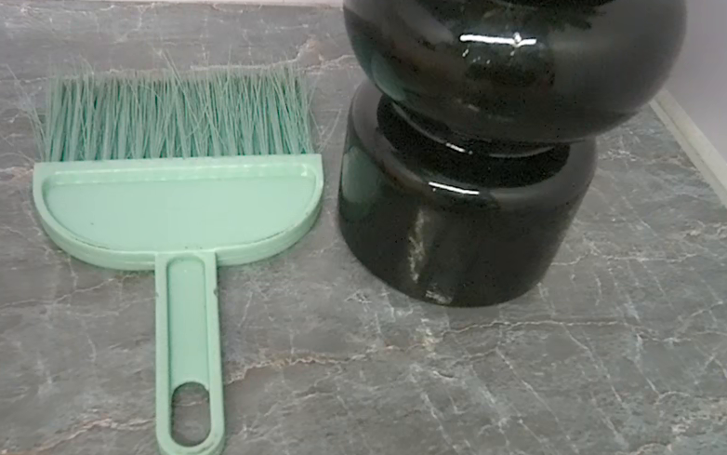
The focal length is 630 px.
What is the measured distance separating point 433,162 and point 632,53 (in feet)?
0.200

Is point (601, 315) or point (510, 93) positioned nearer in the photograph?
point (510, 93)

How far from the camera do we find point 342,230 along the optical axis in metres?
0.255

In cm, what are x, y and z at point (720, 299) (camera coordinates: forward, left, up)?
(26.5, -14.0, -2.8)

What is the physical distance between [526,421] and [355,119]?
0.375 ft

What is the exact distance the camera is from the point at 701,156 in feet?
1.111

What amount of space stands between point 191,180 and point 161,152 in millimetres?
23

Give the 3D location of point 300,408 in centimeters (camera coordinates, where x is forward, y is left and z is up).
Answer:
(19.9, 2.1, -5.5)

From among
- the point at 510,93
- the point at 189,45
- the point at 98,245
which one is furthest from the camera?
the point at 189,45

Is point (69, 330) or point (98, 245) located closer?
point (69, 330)

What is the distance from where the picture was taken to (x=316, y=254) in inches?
9.90

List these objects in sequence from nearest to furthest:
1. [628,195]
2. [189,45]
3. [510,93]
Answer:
[510,93] → [628,195] → [189,45]

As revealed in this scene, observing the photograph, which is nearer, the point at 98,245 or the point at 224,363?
the point at 224,363

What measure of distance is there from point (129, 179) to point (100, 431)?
11.0 cm

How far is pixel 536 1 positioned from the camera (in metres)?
0.180

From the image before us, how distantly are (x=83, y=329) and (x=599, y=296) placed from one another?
196 millimetres

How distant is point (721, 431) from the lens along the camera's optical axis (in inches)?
8.56

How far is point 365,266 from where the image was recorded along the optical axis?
247 mm

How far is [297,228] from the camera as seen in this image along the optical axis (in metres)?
0.250

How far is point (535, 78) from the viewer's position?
0.180 m

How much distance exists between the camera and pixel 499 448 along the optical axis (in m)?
0.199

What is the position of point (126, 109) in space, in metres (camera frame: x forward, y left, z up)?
(0.290, 0.112, 0.051)

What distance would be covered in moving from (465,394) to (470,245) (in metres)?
0.048
